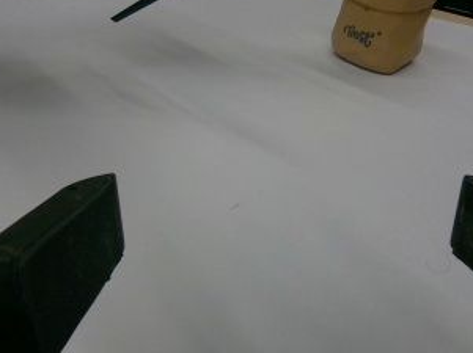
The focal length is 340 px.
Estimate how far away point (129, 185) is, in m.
0.222
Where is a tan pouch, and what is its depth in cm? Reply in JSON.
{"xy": [384, 24], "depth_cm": 29.1}
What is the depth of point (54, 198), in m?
0.074
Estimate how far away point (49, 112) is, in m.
0.282
